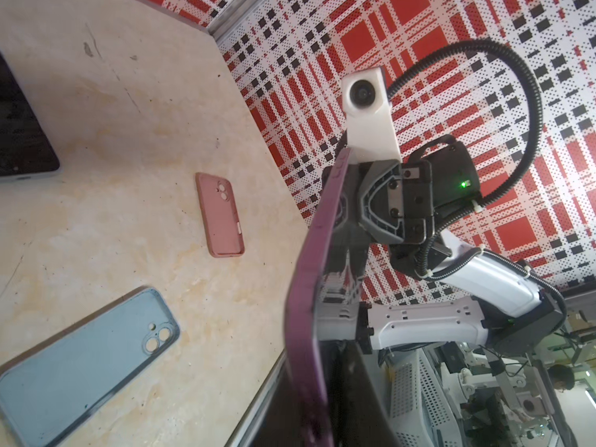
The physical length of the pink phone case at [215, 189] comes to roughly 152mm.
The estimated depth of the pink phone case at [215, 189] from the camera is 512mm.
